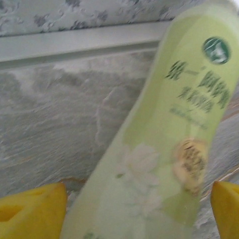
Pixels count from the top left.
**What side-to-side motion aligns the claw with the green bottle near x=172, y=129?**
Looks like 0.7 in to the right.

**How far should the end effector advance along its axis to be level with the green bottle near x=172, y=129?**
0.7 in.

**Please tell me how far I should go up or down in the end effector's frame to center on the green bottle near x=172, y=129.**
Go 1.0 in up.

